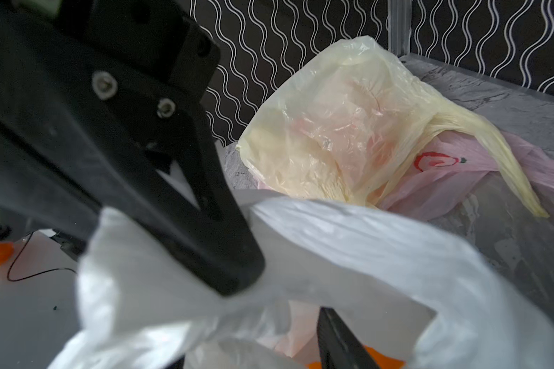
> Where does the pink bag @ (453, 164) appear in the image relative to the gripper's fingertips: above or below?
Above
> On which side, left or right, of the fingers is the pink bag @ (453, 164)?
Right
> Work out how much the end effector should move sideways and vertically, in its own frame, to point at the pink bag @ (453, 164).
Right: 0.286 meters and down: 0.037 meters
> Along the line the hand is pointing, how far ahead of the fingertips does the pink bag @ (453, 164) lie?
Approximately 0.260 meters
